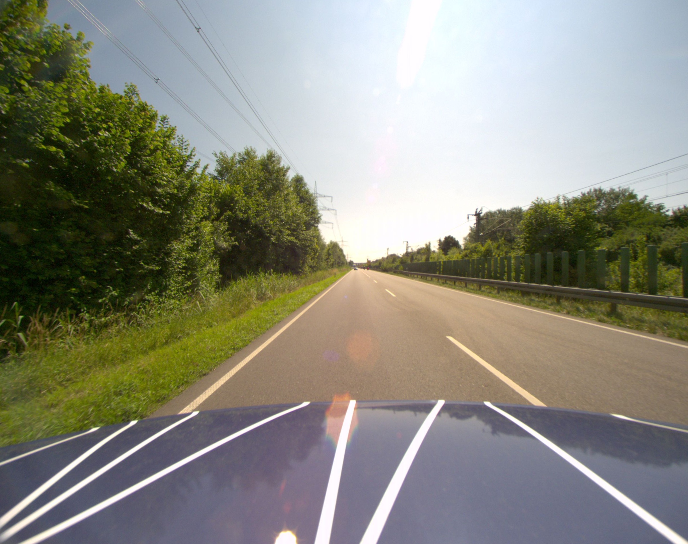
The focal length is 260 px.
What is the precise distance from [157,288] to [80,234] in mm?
2635

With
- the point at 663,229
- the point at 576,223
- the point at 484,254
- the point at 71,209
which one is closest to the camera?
the point at 71,209

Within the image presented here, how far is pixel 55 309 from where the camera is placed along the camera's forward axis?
6.21 metres

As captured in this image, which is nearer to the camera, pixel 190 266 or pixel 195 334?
pixel 195 334

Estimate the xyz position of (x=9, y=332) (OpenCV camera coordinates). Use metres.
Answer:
(-6.22, 1.13, 5.12)

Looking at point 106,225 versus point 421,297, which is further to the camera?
point 421,297

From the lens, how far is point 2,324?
5194 mm

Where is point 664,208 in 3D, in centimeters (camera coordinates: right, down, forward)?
(5257, -1034, 4088)

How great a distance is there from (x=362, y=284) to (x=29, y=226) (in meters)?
19.8

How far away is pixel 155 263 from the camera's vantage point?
8808 mm

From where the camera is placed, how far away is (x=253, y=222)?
15757 millimetres

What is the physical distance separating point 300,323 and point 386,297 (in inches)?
268

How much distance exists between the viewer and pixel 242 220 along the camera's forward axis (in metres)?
16.2

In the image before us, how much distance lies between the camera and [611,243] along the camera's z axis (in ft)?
109

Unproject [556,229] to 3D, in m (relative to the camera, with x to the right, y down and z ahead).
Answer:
(10.97, -2.18, 13.08)

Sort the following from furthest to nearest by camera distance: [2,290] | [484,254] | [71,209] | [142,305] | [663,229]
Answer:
[663,229], [484,254], [142,305], [71,209], [2,290]

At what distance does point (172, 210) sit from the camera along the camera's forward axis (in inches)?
416

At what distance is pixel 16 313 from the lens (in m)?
5.49

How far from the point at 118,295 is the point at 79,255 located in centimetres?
129

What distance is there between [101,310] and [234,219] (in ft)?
31.1

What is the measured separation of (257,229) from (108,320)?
9621 mm

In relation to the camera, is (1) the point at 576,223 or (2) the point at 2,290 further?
(1) the point at 576,223

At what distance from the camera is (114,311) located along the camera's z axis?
294 inches
